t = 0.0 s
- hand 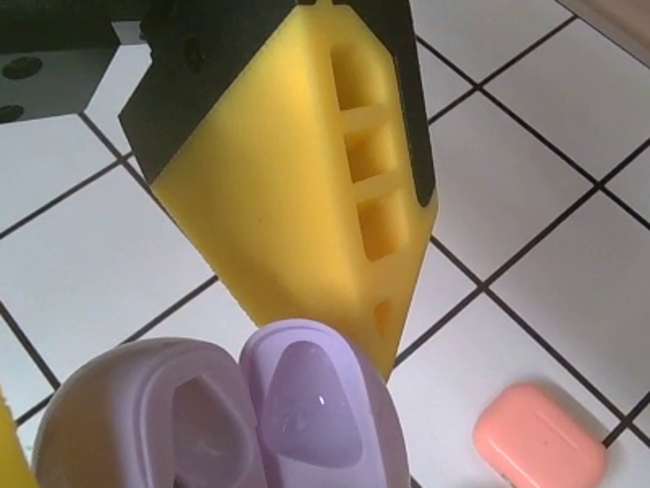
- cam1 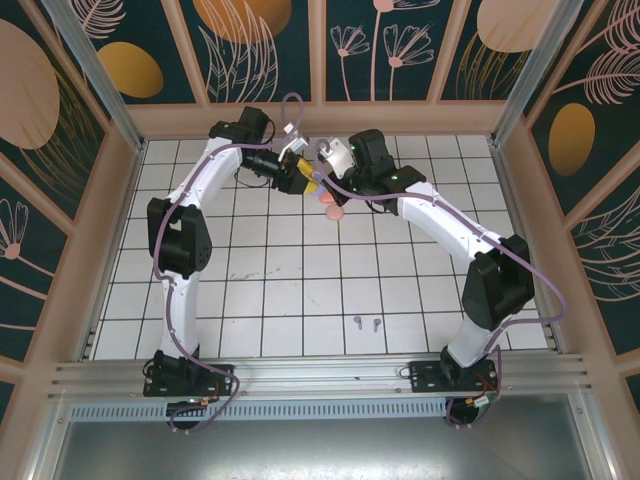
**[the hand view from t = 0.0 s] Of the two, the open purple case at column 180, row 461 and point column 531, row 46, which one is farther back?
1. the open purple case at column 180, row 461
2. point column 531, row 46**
2

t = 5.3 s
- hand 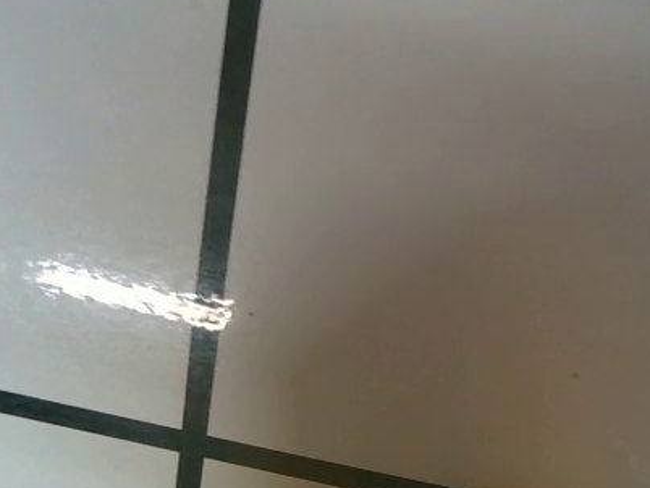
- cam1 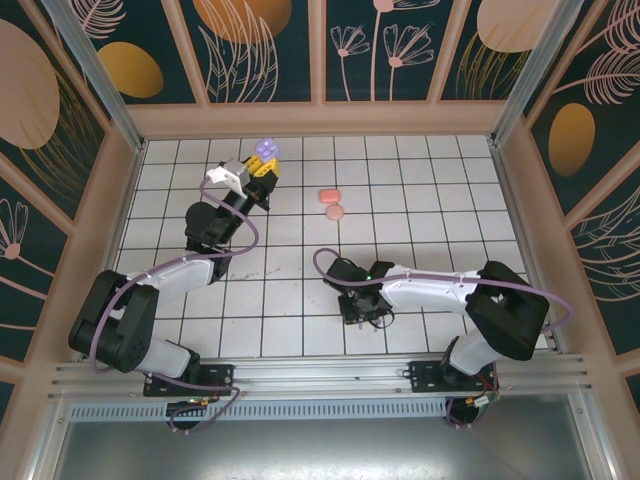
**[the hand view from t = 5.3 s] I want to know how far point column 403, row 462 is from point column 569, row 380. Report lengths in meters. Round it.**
0.03m

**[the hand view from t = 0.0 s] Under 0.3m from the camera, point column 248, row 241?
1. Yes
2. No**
1

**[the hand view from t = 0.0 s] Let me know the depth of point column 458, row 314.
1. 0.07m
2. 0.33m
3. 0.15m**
2

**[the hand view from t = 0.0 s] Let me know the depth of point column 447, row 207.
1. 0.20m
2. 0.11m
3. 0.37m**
3

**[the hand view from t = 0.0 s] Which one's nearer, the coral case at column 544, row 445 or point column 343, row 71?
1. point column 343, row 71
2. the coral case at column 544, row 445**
1

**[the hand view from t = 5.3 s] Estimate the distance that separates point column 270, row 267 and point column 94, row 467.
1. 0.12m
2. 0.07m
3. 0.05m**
3

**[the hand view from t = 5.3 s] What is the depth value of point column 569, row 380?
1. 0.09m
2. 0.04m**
1

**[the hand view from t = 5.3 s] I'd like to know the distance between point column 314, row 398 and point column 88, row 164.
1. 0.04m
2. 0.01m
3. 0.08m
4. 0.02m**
1

